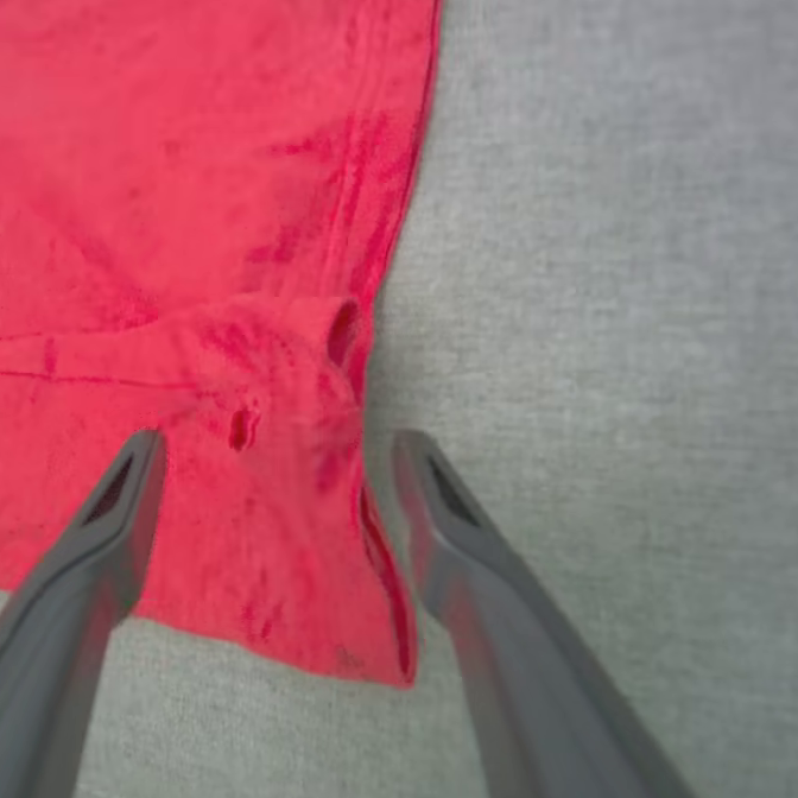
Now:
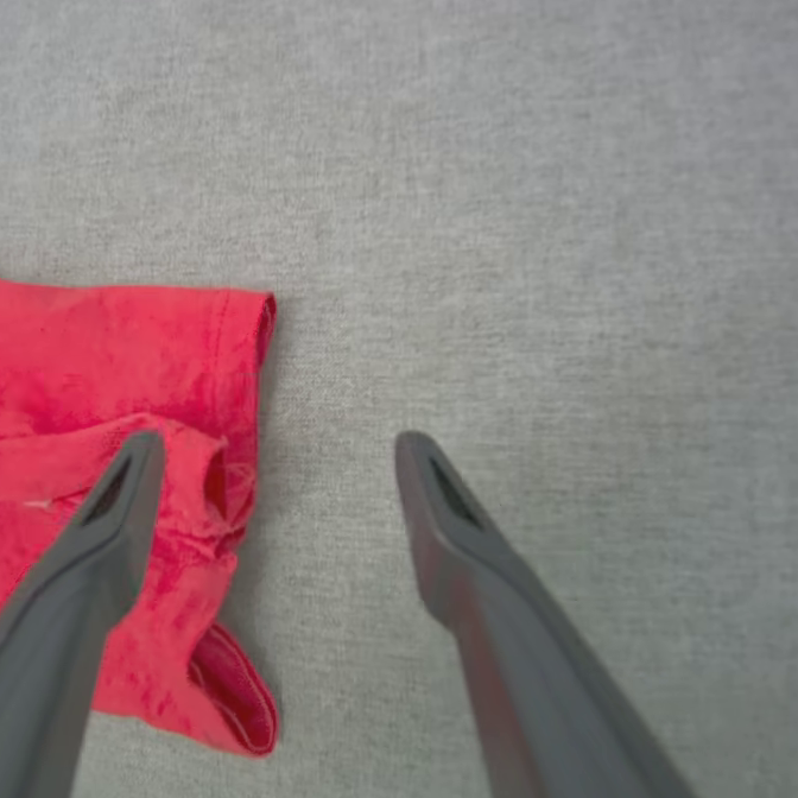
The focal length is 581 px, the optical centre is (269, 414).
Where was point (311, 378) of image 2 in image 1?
[467, 241]
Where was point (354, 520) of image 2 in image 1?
[520, 406]
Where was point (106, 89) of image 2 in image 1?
out of view
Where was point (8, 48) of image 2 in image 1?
out of view
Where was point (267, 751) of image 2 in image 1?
[407, 685]
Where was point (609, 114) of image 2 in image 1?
out of view
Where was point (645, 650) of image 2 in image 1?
out of view
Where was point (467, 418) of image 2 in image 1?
[670, 283]
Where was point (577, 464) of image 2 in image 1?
out of view
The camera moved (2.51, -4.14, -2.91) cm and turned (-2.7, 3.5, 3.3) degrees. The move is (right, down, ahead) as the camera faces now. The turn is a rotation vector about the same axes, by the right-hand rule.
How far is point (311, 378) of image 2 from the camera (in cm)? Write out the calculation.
Match in image 1: (467, 241)
Lens distortion: small
Without the rotation = (467, 241) rotated by (2.7, -3.5, -3.3) degrees = (420, 204)
Parallax in y = 204 − 378 = -174 px
Pixels from centre = 204 − 414 = -210 px
Depth = (focal length × move down − pixels from centre × move ahead) / parallax = (581 × (-4.14) − (-210) × (-2.91)) / (-174) = (-2405.34 − 611.1) / (-174) = -3016.44 / (-174) = 17.3 cm
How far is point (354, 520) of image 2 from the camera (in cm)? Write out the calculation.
Match in image 1: (520, 406)
Lens distortion: small
Without the rotation = (520, 406) rotated by (2.7, -3.5, -3.3) degrees = (478, 366)
Parallax in y = 366 − 520 = -154 px
Pixels from centre = 366 − 414 = -48 px
Depth = (focal length × move down − pixels from centre × move ahead) / parallax = (581 × (-4.14) − (-48) × (-2.91)) / (-154) = (-2405.34 − 139.68) / (-154) = -2545.02 / (-154) = 16.5 cm
